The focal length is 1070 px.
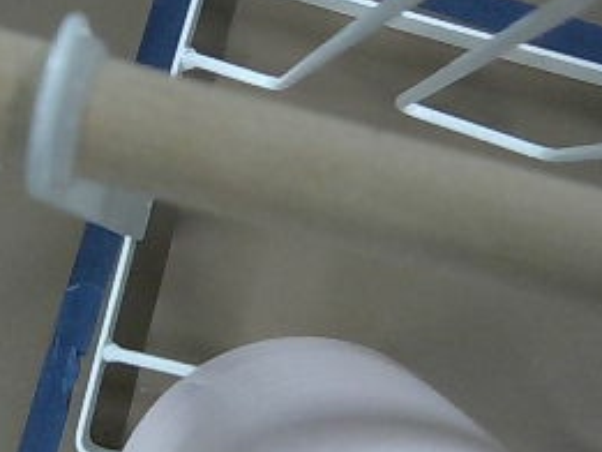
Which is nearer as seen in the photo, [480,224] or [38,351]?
[480,224]

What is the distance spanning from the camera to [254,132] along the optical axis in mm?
108

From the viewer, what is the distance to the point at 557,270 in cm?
11.0

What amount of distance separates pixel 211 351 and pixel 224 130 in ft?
0.584

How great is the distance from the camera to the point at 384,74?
285mm

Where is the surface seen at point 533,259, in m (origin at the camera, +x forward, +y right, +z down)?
(0.110, 0.024, 0.003)

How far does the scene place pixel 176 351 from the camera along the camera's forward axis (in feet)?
0.915

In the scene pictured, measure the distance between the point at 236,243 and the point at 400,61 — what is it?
0.212ft

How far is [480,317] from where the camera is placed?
28.5cm

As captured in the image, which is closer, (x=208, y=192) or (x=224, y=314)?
(x=208, y=192)

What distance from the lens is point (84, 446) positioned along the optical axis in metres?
0.267

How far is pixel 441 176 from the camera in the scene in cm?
10.9

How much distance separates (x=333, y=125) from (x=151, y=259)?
0.575ft

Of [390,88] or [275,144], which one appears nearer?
[275,144]

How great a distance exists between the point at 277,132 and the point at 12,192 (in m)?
0.185

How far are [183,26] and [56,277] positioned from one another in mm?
74

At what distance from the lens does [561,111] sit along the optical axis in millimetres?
289

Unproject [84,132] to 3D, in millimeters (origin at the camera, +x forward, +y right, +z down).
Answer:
(107, -22, -9)

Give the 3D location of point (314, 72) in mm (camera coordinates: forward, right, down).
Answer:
(284, 4, -40)

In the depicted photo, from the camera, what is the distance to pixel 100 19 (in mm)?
282

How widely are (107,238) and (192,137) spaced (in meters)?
0.177
